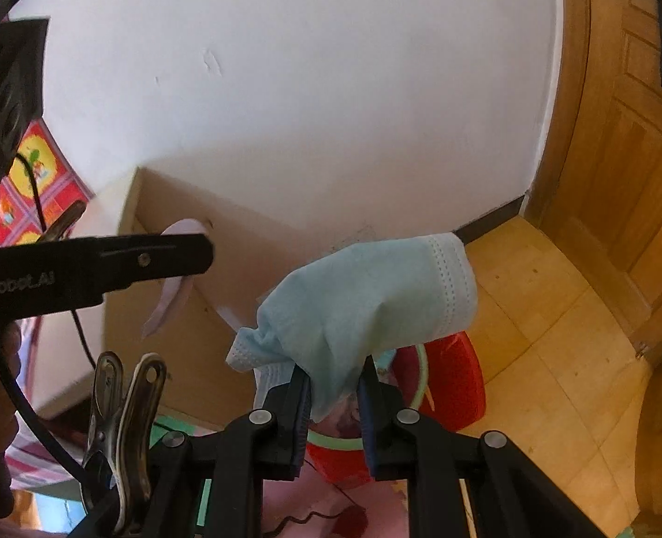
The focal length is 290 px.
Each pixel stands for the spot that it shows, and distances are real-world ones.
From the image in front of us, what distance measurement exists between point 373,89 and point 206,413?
669 millimetres

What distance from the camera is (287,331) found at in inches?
4.50

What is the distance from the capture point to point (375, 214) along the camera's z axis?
0.768m

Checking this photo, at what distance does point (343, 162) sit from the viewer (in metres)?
0.610

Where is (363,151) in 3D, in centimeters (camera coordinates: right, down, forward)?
(7.3, -26.7, 61.0)

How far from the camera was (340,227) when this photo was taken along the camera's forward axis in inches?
29.37

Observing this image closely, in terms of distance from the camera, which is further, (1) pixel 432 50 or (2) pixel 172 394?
(1) pixel 432 50

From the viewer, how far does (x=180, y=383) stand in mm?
349

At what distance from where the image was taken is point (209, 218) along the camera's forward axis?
0.555m

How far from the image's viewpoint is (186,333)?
0.463m

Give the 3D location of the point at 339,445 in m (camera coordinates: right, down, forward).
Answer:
(0.010, 0.226, 0.319)

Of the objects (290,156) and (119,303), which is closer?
(119,303)

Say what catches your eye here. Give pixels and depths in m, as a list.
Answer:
- blue face mask (364, 298): 0.110 m

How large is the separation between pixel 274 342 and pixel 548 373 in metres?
1.003

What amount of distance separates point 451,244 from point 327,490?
2.746 feet

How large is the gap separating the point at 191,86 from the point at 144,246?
436mm

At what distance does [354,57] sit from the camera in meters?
0.439

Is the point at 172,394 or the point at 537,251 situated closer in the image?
the point at 172,394
